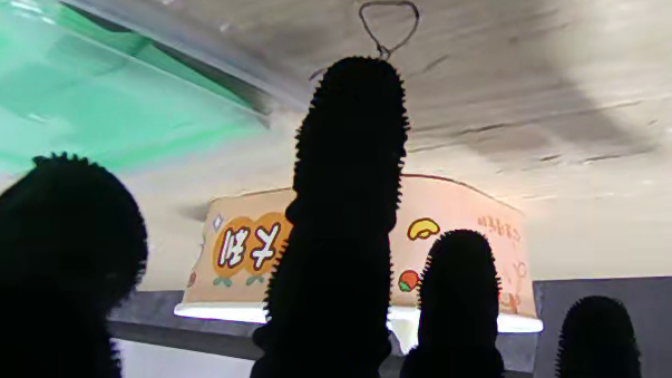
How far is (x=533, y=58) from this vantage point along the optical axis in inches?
5.41

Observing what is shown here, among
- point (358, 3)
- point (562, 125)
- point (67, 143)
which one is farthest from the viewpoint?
point (67, 143)

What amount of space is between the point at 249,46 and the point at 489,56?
56 millimetres

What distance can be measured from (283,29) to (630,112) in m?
0.095

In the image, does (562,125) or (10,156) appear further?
(10,156)

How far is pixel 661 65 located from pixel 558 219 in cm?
15.3

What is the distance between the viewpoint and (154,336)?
837 mm

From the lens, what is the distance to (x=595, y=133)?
174 mm

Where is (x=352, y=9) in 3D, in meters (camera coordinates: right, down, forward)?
(0.004, -0.037, 0.125)

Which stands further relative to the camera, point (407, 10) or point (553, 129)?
point (553, 129)

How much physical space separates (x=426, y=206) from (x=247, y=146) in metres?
0.072

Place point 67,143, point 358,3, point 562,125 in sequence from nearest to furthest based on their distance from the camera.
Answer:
point 358,3
point 562,125
point 67,143

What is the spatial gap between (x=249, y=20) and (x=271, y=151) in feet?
0.278

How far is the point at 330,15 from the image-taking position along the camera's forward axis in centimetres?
12.7

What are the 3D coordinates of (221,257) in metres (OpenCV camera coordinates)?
(-0.051, 0.031, 0.281)

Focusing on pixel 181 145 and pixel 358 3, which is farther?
pixel 181 145

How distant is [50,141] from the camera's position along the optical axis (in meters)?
0.221

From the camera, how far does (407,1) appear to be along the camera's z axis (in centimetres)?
12.0

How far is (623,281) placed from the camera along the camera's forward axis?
1.468 ft

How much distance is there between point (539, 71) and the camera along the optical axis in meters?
0.143

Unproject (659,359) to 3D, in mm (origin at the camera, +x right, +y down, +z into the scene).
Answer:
(232, 122, 418)

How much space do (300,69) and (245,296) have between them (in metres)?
0.138

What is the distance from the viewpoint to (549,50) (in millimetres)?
133
